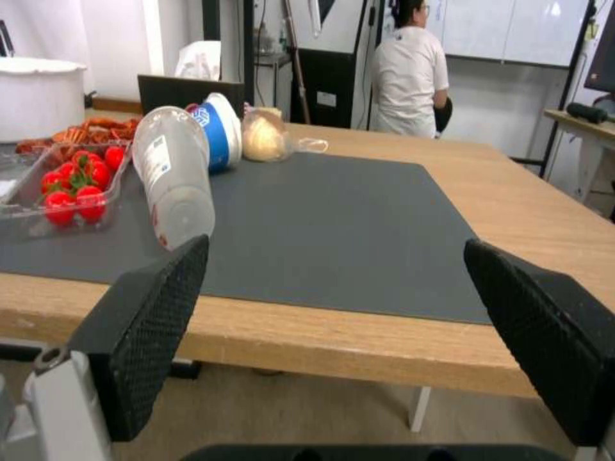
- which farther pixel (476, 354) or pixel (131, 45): pixel (131, 45)
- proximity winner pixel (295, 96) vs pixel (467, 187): pixel (467, 187)
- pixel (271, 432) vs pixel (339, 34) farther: pixel (339, 34)
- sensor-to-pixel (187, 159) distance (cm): 31.0
